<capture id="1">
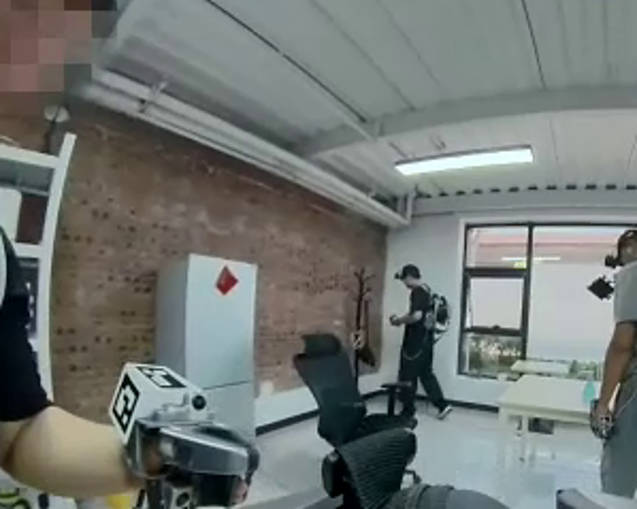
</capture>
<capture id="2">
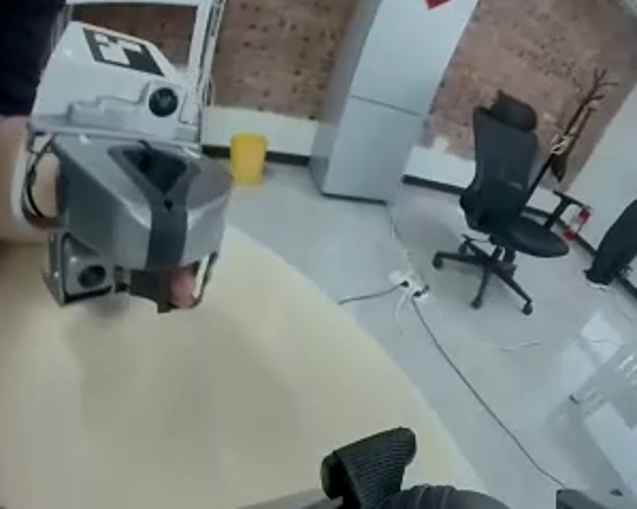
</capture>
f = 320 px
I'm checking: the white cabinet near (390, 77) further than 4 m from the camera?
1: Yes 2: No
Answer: 2: No
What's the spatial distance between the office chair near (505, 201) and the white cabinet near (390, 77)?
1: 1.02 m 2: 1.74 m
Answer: 1: 1.02 m
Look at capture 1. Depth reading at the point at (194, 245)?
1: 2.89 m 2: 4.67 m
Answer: 1: 2.89 m
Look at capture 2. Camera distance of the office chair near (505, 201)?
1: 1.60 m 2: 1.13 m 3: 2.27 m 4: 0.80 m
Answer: 1: 1.60 m
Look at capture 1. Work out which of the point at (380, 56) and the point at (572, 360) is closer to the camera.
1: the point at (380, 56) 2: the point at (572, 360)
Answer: 1: the point at (380, 56)
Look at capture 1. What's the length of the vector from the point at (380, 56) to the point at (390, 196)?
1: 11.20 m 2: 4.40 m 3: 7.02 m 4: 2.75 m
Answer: 4: 2.75 m
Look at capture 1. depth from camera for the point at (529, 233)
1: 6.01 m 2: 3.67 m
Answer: 2: 3.67 m
